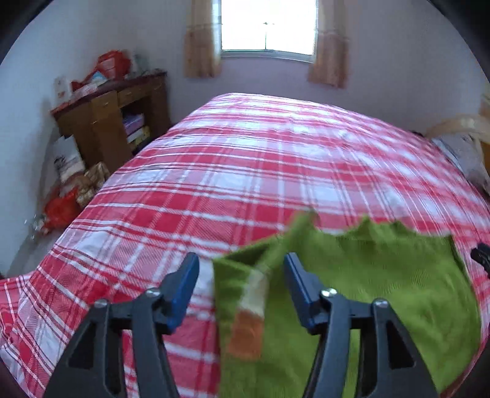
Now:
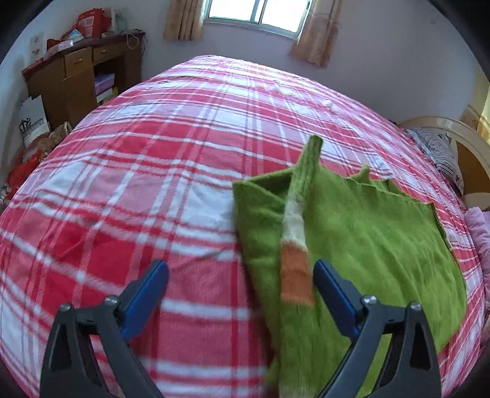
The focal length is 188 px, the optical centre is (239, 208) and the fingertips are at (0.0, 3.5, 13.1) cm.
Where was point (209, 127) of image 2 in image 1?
[209, 195]
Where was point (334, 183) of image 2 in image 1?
[321, 246]
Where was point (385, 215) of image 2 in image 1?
[383, 269]
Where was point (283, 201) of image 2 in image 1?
[252, 275]
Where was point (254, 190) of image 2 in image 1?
[226, 268]
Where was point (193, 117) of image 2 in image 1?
[196, 185]
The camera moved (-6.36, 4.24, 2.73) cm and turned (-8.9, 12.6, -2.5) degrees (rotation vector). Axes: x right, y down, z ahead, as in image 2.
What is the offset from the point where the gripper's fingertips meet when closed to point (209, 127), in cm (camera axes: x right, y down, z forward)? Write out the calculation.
Match in image 1: (209, 195)
Lens distortion: small
Corrected for the turn = (209, 195) rotated by (8.9, -12.6, 2.5) degrees = (164, 161)
Parallax in x = 164 - 209 = -45 px
Pixels from centre = 164 - 239 = -75 px
Depth = (focal length · move right - pixels from centre · move ahead) / parallax = (188 · (-6.36) - (-75) · 2.73) / (-45) = (-1195.68 - (-204.75)) / (-45) = -990.93 / (-45) = 22.0 cm
Right of the camera ≈ -3.7 cm
Down from the camera ≈ -10.3 cm
From the fingertips = (right, down, depth) - fingertips = (-3.7, -10.3, 22.0) - (0.0, 3.5, 13.1) = (-3.7, -13.8, 8.9) cm
Between the fingers? no
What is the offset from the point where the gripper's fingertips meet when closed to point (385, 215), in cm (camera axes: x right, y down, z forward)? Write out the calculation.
Match in image 1: (383, 269)
Lens distortion: too large to triangulate
Depth by eye ≈ 19.6 cm
Right of the camera ≈ 19.8 cm
Down from the camera ≈ 1.0 cm
From the fingertips = (right, down, depth) - fingertips = (19.8, 1.0, 19.6) - (0.0, 3.5, 13.1) = (19.8, -2.5, 6.5) cm
Between the fingers? no
